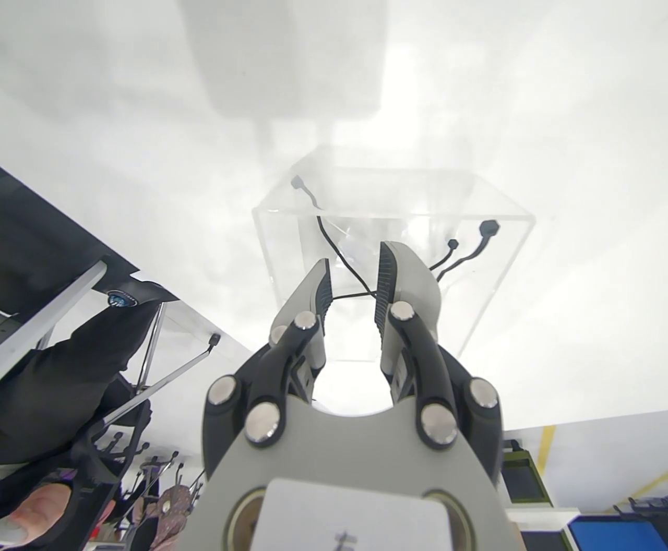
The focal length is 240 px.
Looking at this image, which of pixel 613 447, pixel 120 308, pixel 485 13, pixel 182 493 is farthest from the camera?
pixel 182 493

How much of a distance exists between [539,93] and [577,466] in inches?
163.24

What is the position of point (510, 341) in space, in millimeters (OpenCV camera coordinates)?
(131, 71, 195)

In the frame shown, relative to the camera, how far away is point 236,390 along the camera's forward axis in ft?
0.229

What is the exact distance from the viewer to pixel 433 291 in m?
0.095

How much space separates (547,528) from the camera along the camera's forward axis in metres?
1.442

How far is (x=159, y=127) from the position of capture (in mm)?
106

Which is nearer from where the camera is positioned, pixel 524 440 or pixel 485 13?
pixel 485 13

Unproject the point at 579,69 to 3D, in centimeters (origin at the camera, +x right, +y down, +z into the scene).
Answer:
(8.5, -7.1, 8.7)

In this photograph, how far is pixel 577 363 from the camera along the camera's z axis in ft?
0.687

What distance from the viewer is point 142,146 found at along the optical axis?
112mm

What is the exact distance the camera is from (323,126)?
0.103m

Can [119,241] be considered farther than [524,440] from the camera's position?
No

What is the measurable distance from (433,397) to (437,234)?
0.093 meters

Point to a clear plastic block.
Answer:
[485, 292]

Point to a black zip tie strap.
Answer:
(334, 251)

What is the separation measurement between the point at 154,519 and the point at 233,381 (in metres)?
3.976

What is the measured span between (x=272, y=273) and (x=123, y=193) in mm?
90

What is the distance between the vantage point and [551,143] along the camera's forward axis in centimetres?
10.3
